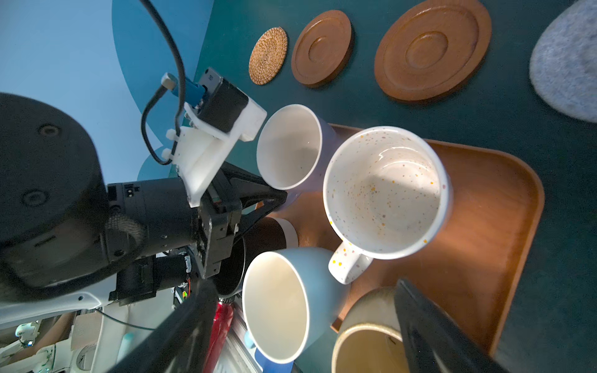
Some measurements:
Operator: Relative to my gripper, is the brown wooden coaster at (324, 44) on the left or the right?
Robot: right
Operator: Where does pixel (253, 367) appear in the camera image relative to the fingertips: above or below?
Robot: below
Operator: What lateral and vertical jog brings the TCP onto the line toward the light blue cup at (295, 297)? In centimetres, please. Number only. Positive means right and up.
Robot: [-0.3, -14.3]
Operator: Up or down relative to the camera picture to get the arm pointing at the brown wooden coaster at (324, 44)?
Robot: up
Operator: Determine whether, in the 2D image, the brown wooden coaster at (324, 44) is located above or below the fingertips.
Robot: above
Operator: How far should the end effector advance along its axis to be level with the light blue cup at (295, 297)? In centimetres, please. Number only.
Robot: 9.4
